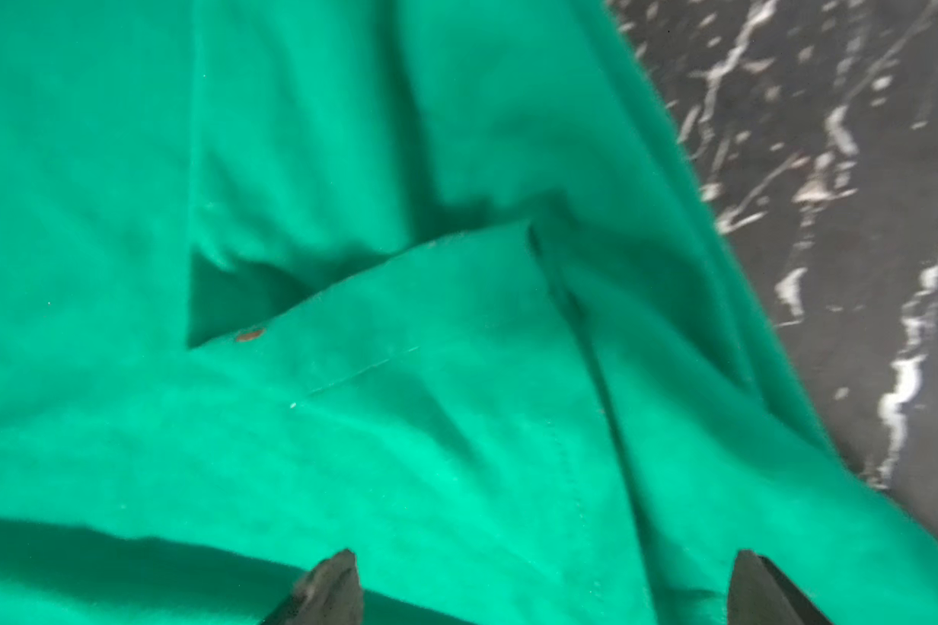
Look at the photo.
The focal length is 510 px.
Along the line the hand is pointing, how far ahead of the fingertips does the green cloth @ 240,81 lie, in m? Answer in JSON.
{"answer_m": 0.066}
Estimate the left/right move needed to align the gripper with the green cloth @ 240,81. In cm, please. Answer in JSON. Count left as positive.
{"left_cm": 7.3}
